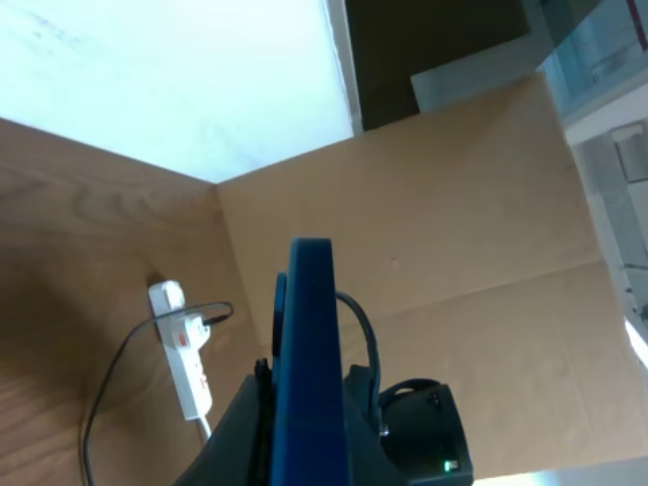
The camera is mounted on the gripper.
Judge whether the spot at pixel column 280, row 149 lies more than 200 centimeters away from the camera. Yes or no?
No

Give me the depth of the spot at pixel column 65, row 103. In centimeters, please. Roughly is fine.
Its depth is about 45 centimeters.

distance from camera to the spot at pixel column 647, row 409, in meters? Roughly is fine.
Maybe 0.91 meters.

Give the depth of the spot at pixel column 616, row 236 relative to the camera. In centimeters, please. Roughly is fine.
298 centimeters.

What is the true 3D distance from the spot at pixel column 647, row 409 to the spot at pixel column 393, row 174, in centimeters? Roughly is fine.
Just about 69 centimeters.

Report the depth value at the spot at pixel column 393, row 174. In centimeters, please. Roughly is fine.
Depth: 98 centimeters.

